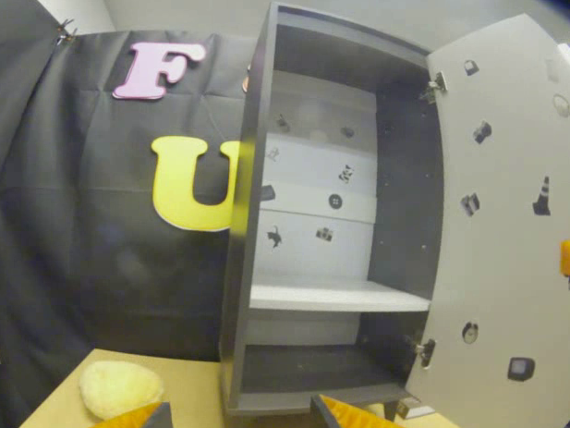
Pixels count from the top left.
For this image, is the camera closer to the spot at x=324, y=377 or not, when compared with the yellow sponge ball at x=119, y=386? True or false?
False

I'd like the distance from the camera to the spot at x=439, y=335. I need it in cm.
I'd estimate 43.7cm.

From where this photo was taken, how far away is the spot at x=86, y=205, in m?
Roughly 0.701m.

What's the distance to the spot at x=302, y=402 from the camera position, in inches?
Maybe 15.9in.

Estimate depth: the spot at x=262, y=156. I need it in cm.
I'd say 40.2cm.

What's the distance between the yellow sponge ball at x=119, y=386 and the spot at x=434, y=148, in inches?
Roughly 32.3in in a straight line.

